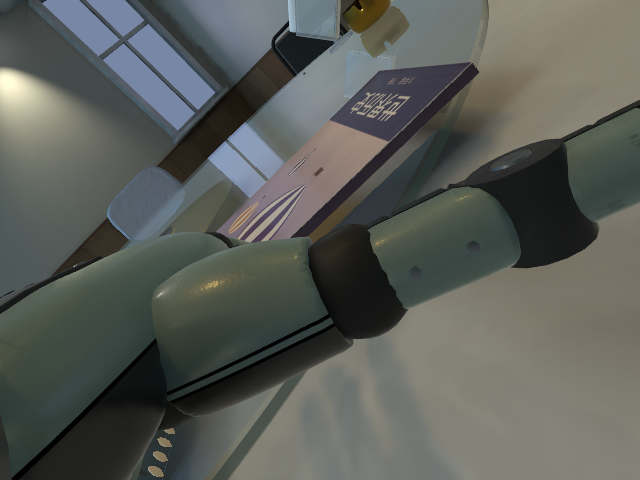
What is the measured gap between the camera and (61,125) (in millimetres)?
3746

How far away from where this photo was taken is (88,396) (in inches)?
2.38

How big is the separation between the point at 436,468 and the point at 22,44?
185.52 inches

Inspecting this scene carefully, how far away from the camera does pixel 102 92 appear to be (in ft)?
13.037

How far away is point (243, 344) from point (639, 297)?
146 mm

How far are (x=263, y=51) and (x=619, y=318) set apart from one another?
174.78 inches

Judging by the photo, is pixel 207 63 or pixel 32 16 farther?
pixel 207 63

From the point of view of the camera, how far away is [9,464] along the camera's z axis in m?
0.049

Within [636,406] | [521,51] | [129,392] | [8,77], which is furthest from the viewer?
[8,77]

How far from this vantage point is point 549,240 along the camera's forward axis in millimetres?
68

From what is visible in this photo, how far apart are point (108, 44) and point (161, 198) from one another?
2.709 m

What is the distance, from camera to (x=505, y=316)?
18.3 centimetres

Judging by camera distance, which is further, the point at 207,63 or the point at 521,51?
the point at 207,63

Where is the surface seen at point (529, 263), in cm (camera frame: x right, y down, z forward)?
(3.5, 0.4, 7.1)

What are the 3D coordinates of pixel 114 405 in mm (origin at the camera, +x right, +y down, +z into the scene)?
(-31, 25, 64)

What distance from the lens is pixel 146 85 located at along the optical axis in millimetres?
4205

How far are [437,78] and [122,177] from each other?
4.196 m

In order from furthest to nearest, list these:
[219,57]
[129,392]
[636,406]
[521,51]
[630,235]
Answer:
[219,57], [521,51], [630,235], [636,406], [129,392]

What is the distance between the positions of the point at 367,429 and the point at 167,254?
13.8cm

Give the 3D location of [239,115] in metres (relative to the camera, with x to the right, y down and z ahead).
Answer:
(-0.910, -1.407, 4.763)

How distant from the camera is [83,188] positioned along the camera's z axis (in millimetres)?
3787

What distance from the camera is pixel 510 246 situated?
0.228ft

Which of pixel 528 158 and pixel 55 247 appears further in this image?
pixel 55 247
